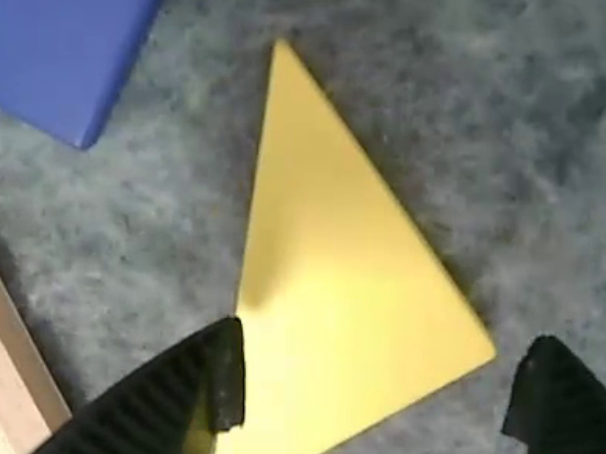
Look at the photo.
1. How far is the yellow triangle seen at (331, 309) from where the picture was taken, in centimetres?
Roughly 13.6 centimetres.
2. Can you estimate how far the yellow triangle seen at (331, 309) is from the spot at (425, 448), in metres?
Approximately 0.039 metres.
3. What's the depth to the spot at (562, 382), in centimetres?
It's 10.6 centimetres away.
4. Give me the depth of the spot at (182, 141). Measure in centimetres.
The camera is 13.1 centimetres from the spot at (182, 141).
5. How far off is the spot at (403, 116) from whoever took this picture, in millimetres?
About 126 millimetres from the camera.
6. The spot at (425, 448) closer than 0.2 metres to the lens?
yes
